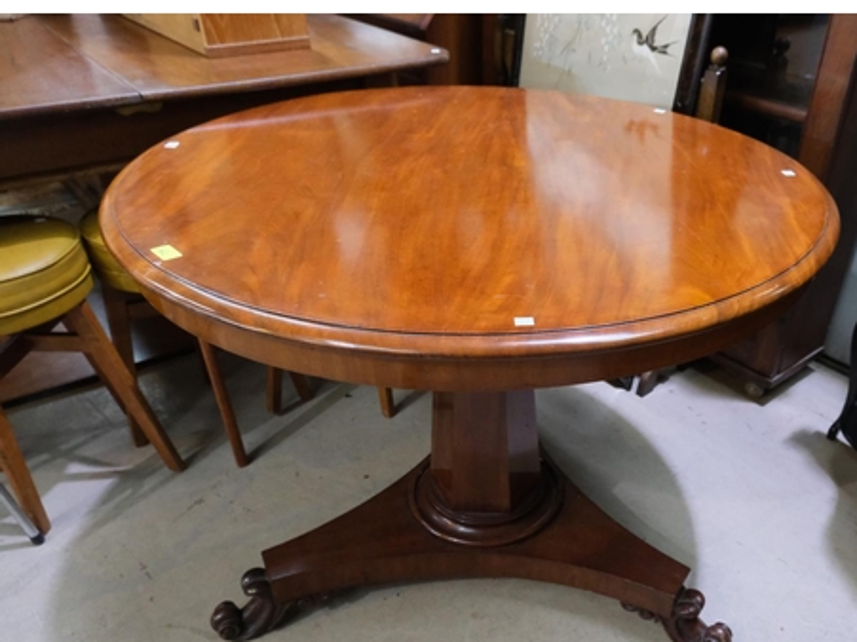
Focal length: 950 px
| depth reading for the chair leg @ (120, 380) | 1.8 m |
| 3D distance between the pedestal base @ (432, 555) and the chair leg @ (120, 380) | 0.7 m |
| depth difference (pixel (78, 384) farther than the pedestal base @ (432, 555)) | 0.5 m |
| pixel (78, 384) to pixel (565, 620) straight line | 1.3 m |
